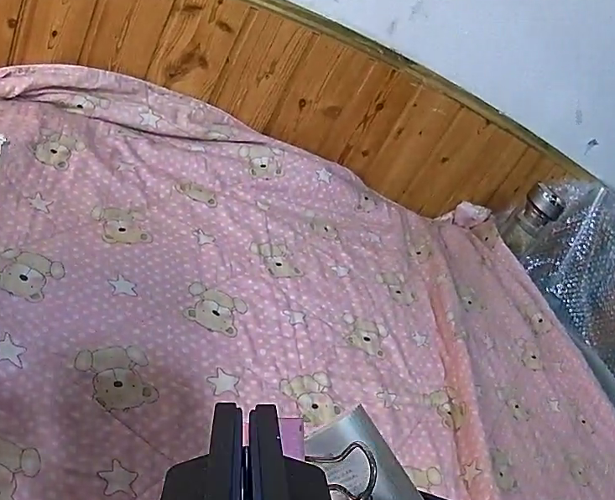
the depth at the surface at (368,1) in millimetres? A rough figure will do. Roughly 644 mm
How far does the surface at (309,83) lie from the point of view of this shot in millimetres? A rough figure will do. Roughly 698 mm
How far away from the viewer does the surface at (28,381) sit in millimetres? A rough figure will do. Roughly 321 mm
